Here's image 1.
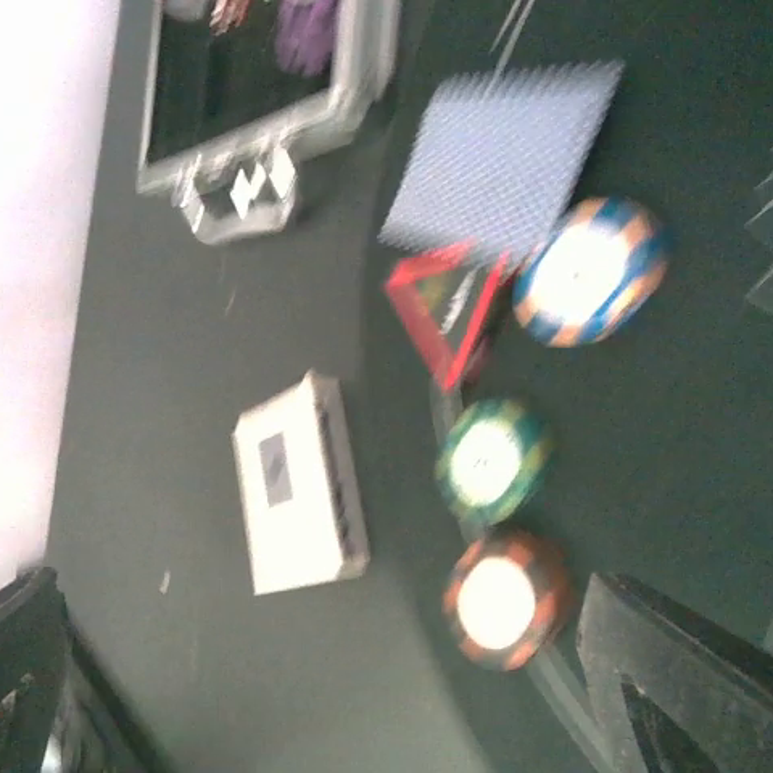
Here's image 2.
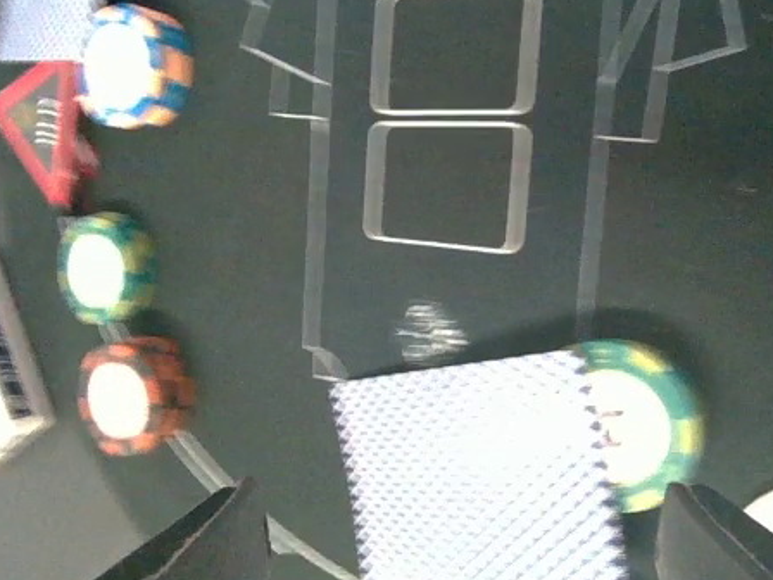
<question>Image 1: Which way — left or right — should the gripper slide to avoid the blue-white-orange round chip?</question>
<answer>left</answer>
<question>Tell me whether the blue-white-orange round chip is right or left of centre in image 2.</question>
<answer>left</answer>
